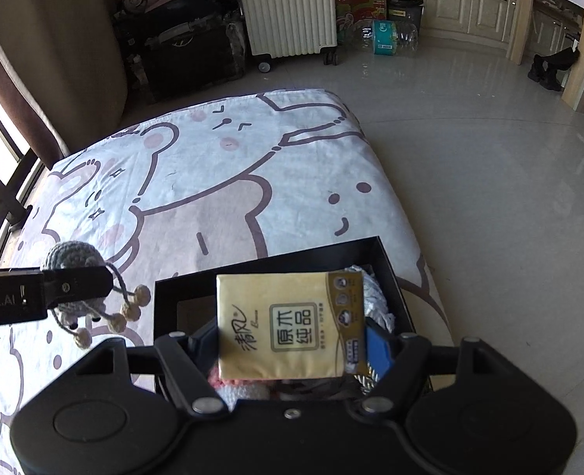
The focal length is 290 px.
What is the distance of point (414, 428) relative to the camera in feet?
0.15

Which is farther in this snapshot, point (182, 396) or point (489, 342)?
point (489, 342)

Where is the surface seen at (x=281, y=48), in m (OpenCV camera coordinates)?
(-0.045, -0.753, 0.983)

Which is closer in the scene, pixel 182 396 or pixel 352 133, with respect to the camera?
pixel 182 396

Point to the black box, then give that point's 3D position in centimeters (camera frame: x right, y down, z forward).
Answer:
(266, 264), at (-2.2, 2.3, 24.2)

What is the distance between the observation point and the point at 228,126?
0.49 meters

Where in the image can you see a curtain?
(55, 58)

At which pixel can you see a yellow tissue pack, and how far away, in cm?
(289, 325), 11.8 cm

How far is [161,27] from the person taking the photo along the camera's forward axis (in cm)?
82.8

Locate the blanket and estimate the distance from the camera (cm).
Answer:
(219,167), 41.8 cm

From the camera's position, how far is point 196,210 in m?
0.37

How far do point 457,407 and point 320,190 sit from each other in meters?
0.34

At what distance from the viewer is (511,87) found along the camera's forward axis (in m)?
0.94

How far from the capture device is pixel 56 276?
10.8cm

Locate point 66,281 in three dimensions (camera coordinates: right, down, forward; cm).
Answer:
(-11.4, 2.1, 11.3)

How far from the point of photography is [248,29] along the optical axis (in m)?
0.90

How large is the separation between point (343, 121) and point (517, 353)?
0.50 metres

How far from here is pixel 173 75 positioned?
0.93 m

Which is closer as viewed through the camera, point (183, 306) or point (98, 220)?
point (183, 306)

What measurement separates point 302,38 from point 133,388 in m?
1.21

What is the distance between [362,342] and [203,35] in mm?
1133

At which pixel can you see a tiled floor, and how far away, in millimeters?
(484, 155), 648 millimeters
